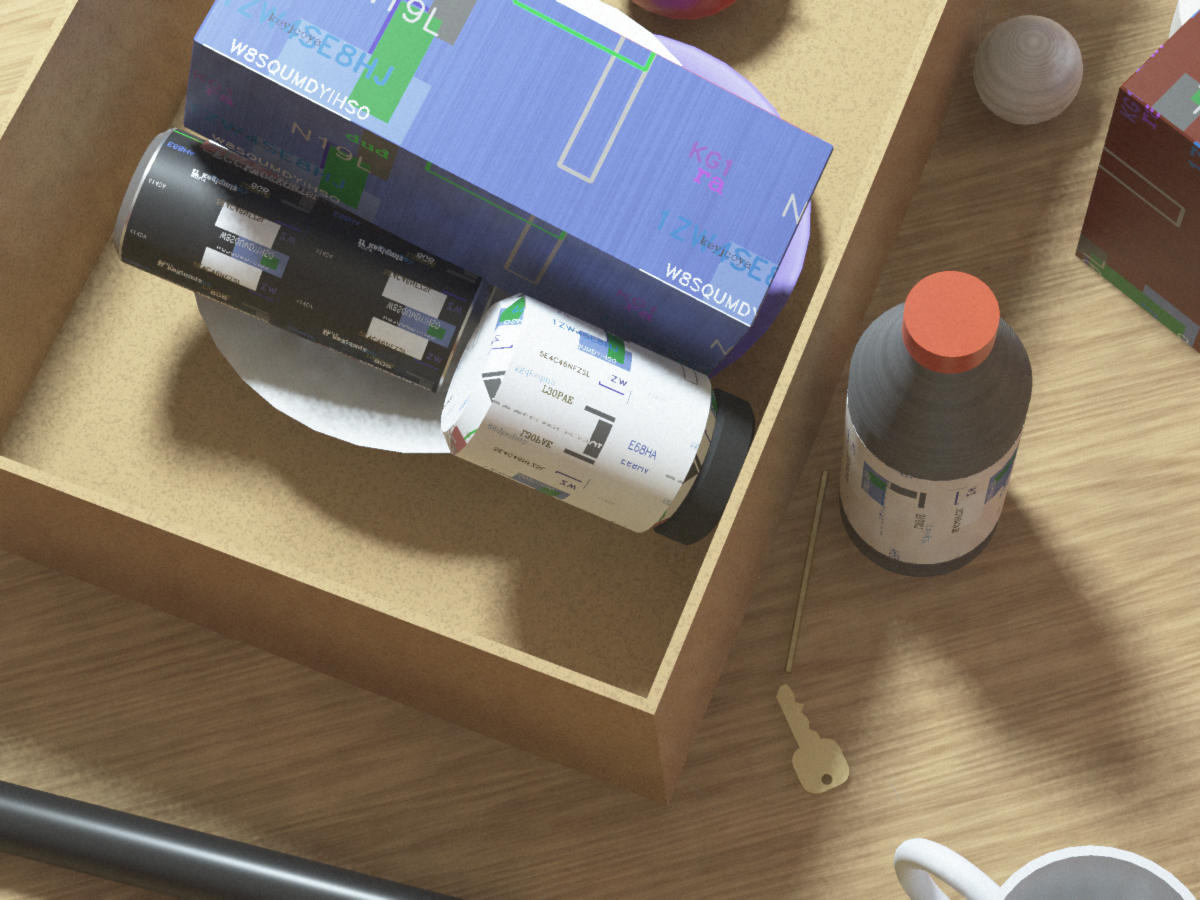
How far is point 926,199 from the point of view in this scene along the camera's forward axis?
0.961 metres

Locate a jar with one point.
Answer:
[596,421]

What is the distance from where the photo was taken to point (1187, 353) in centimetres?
92.9

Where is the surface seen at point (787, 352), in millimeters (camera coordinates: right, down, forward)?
(73, -38, 937)

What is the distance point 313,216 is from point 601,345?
12.0cm

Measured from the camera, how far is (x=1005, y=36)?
0.942 meters

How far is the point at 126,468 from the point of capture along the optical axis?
93.5 centimetres

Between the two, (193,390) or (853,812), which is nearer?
(853,812)

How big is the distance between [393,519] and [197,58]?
203mm

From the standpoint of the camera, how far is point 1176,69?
83.0 cm

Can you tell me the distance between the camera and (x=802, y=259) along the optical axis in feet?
3.048

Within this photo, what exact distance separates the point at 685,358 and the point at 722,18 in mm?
203

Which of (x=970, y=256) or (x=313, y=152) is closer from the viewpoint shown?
(x=313, y=152)

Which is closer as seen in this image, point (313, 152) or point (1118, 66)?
point (313, 152)

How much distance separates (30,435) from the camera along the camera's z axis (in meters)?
0.943

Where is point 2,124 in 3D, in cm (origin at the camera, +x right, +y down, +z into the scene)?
(-21.4, -11.6, 86.1)

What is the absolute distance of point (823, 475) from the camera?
917 mm

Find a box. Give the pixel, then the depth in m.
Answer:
(520, 153), 0.806 m

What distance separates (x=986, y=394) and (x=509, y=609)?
215mm
